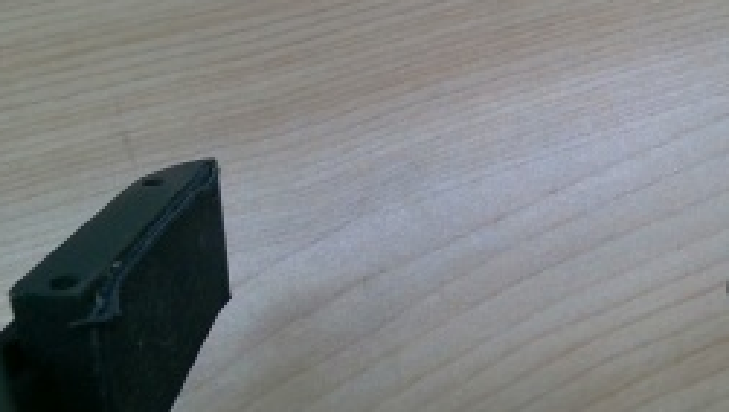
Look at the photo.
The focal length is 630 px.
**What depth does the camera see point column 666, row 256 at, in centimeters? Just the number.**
15

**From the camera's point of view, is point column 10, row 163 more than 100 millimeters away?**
Yes

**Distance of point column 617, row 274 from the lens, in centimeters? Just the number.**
15

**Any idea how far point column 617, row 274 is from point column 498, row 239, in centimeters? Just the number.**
3

